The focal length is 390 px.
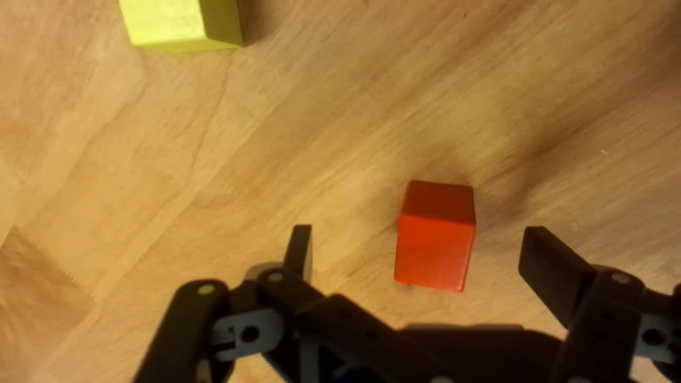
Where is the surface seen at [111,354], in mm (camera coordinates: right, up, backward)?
(-179, -124, -302)

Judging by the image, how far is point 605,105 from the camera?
14.3 cm

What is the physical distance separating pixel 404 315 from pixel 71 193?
0.211 meters

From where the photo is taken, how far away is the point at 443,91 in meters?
0.156

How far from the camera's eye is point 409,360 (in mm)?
74

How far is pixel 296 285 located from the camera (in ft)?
0.364

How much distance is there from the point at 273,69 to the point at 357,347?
129 mm

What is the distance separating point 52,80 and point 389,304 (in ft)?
0.700

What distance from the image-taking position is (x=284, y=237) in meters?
0.208

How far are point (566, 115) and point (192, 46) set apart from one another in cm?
14.8

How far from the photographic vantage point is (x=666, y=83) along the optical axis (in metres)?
0.136

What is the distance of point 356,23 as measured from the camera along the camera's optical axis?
154 millimetres

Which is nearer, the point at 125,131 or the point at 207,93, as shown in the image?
the point at 207,93

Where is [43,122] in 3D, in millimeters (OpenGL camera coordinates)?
(-168, 40, -219)

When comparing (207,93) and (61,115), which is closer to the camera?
(207,93)

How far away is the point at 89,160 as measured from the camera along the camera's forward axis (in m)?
0.223

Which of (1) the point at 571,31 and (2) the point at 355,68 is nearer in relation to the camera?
(1) the point at 571,31
